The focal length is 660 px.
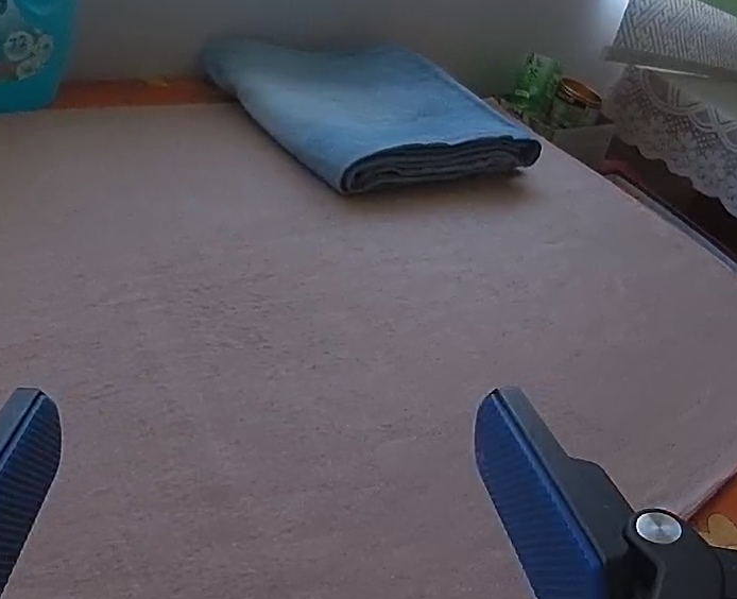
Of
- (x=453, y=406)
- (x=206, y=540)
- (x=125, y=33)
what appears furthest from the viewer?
(x=125, y=33)

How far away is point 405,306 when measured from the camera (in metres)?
0.364

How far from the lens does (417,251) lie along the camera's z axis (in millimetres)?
416

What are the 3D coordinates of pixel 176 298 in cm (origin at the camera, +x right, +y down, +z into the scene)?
(-9.6, 0.1, 31.9)

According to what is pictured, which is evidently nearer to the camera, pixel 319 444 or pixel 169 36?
pixel 319 444

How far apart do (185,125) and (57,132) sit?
0.336 ft

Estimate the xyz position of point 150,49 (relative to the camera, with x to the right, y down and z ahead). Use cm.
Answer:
(-19.5, -22.7, 53.9)

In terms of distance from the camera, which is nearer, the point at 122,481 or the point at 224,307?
the point at 122,481

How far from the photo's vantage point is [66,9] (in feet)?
1.375

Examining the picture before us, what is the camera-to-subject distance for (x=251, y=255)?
0.366 meters

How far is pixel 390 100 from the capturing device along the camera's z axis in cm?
56.1

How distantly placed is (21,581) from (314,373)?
0.531 feet

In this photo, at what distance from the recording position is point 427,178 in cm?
49.3

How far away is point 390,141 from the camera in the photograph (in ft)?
1.534

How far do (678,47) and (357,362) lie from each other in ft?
3.319

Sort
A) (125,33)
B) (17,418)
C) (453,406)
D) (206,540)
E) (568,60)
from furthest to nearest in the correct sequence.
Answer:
(568,60) → (125,33) → (453,406) → (206,540) → (17,418)

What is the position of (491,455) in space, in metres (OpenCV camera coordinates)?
(0.022, 0.027, 0.111)

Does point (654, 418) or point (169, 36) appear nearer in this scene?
point (654, 418)

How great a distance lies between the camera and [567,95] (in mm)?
799

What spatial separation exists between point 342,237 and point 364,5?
1.165ft

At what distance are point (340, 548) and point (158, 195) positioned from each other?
261 mm

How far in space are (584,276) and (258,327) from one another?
0.246m

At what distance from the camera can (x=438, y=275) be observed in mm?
398
